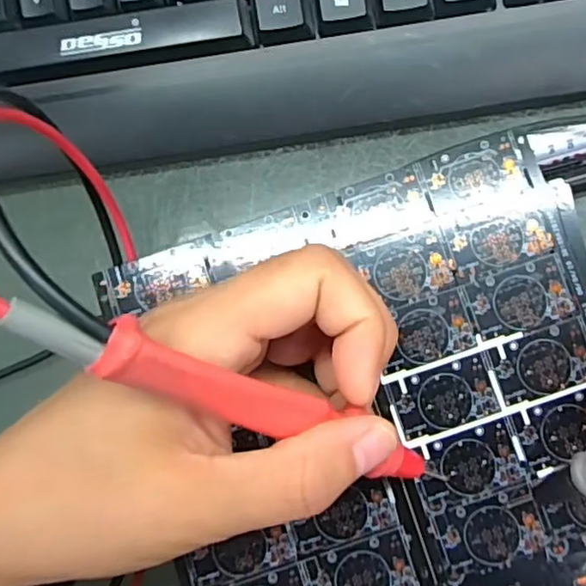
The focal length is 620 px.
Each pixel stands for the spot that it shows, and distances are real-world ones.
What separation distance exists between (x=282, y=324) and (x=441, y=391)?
79 millimetres

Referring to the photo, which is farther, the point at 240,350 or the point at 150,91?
the point at 150,91

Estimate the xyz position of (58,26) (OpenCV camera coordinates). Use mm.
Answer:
(-90, -105, 254)

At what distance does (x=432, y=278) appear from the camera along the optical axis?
21.9 centimetres

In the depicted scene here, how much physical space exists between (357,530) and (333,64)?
0.581 ft

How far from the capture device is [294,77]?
250 mm

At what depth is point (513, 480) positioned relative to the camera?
20.8 centimetres

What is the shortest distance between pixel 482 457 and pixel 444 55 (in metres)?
0.16

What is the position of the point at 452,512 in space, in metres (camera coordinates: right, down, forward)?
(0.056, 0.077, 0.211)

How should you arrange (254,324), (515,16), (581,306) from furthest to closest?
(515,16) → (581,306) → (254,324)

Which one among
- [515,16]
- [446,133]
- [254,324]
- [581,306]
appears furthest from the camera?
[446,133]

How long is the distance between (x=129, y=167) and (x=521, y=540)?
215 mm

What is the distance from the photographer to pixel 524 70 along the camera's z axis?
0.24 meters

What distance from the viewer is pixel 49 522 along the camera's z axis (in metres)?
0.16

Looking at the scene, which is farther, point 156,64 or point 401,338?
point 156,64

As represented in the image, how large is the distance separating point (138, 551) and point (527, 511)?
0.416 ft

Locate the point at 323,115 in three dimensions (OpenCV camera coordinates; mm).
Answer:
(14, -74, 255)

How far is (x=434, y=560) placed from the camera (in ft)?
0.69

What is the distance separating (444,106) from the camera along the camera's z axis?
24.7cm

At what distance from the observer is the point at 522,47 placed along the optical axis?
235 mm

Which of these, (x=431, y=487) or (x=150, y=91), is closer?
(x=431, y=487)

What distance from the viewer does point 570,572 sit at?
0.20 meters

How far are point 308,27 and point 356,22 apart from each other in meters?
0.02
